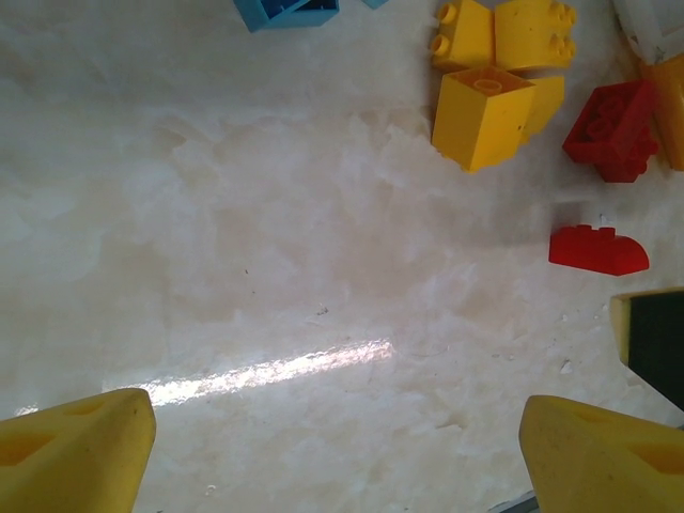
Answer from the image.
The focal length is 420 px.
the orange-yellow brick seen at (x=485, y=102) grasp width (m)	0.044
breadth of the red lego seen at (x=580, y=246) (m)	0.028
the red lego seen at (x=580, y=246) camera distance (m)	0.270
